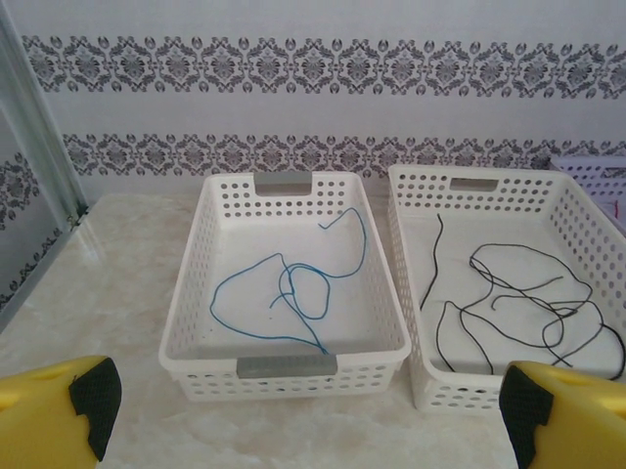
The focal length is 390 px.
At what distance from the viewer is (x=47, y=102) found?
535 millimetres

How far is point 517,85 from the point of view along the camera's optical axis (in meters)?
0.52

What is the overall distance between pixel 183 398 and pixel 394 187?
13.81 inches

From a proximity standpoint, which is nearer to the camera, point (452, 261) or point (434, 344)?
point (434, 344)

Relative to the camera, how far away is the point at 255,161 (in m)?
0.60

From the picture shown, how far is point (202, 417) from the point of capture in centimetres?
35.2

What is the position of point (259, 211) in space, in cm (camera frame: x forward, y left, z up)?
(55.3, 6.7, 3.8)

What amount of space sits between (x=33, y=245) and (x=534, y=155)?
0.77 m

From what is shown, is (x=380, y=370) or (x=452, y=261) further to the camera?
(x=452, y=261)

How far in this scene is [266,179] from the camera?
1.725ft

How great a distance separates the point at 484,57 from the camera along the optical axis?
19.70 inches

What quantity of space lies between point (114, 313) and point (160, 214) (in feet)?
0.63

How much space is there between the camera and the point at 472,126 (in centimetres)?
56.1

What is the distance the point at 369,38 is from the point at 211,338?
0.41 m

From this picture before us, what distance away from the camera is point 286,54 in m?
0.50

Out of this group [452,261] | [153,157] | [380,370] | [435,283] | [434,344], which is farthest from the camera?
[153,157]

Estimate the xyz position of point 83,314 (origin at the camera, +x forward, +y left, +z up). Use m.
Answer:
(0.443, 0.258, -0.089)
